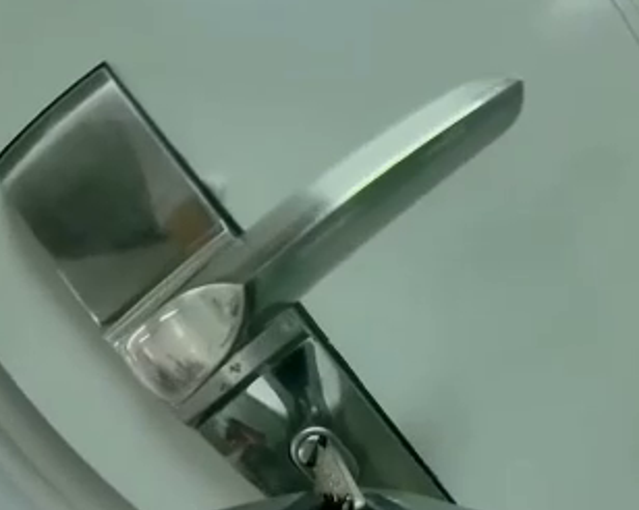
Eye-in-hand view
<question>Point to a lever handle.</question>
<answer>(376, 197)</answer>
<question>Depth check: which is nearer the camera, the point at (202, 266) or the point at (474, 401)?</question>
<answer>The point at (202, 266)</answer>
